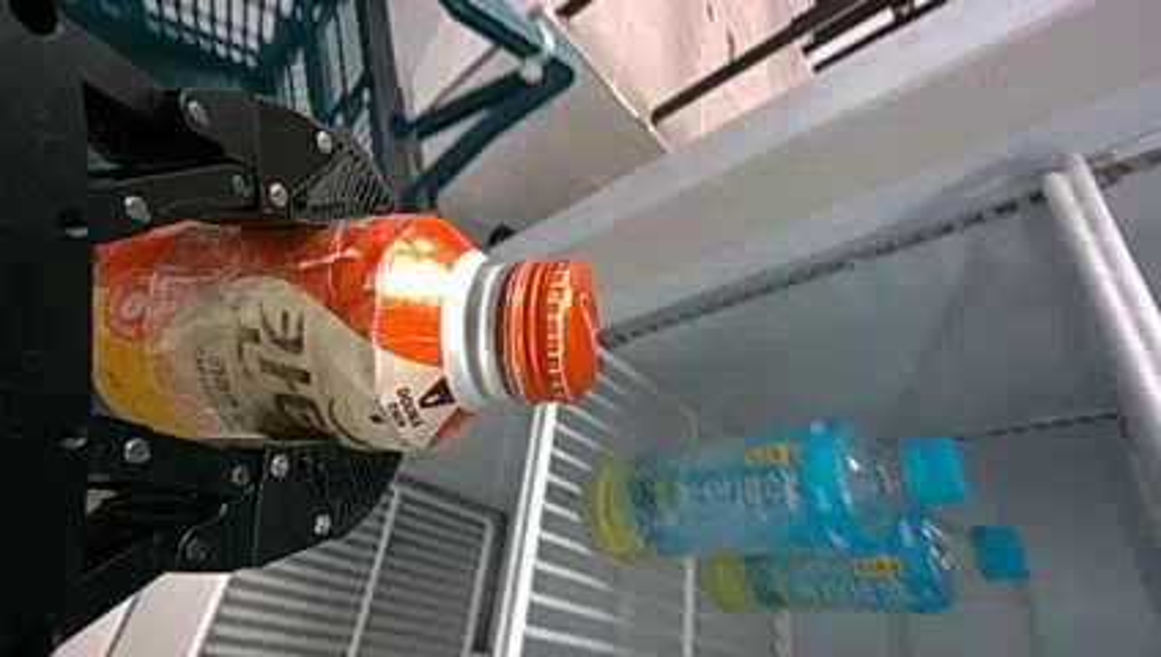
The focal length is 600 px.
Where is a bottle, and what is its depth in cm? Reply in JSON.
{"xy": [343, 332], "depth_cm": 12.8}
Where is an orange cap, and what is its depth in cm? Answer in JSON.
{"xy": [549, 321], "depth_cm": 12.7}
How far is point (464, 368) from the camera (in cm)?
13.4
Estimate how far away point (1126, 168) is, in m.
0.262
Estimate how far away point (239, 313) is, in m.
0.135
